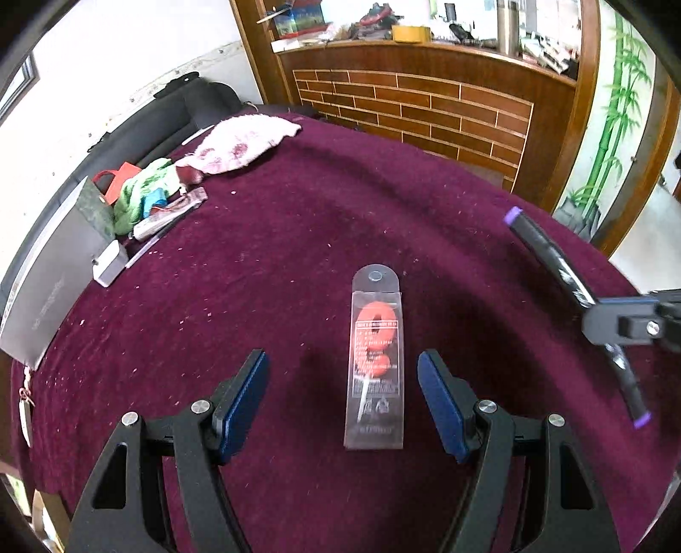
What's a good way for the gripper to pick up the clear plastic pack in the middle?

Gently, by its long sides.

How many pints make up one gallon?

Eight pints.

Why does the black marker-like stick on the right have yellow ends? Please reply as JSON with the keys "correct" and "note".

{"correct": false, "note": "The ends of the black stick are purple, not yellow."}

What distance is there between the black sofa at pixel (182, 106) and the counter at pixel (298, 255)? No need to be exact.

52 inches

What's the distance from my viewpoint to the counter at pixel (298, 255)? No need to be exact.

7 inches

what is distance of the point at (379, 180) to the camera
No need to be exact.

8 inches

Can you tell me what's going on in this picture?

A gripper with blue-padded fingers hovers over a dark maroon cloth holding a clear plastic pack with something orange-red inside, with another gripper near a black stick on the right and a room with wooden furniture behind.

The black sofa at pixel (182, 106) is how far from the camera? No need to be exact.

34 inches

